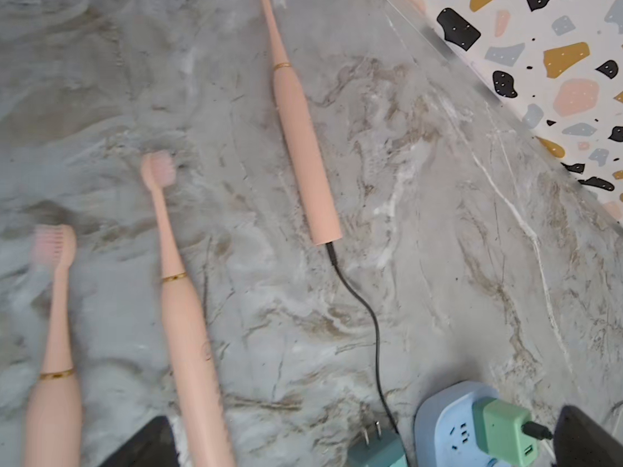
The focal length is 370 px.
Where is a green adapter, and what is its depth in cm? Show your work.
Location: (503, 431)
Opposite edges: (496, 458), (518, 405)
Span in pixels = √((518 − 496)² + (458 − 405)²) = 57 px
Actual span ≈ 4.8 cm
Distance = focal length × actual span ÷ span in pixels = 370 × 4.8 ÷ 57 = 31.2 cm
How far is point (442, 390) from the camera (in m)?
0.366
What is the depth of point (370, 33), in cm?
37.3
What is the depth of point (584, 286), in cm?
54.4
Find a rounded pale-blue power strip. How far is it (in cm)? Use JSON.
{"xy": [453, 455], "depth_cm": 32.7}
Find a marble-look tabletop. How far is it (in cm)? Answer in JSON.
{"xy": [4, 44], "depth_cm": 21.5}
